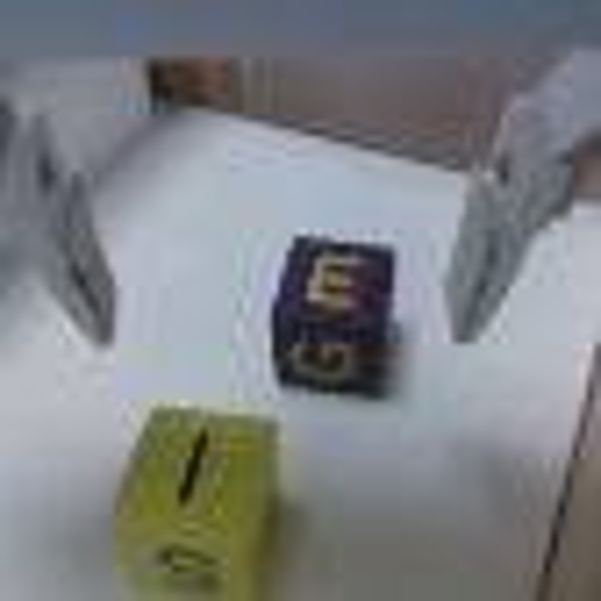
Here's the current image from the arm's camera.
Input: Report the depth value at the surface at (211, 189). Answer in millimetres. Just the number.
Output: 300
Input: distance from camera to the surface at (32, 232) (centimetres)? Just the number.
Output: 14.7
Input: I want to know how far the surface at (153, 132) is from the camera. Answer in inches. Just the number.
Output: 12.9
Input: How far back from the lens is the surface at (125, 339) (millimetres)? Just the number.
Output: 246
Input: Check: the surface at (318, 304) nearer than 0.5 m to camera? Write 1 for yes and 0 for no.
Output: 1
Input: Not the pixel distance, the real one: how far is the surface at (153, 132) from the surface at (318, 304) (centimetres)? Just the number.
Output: 15.4
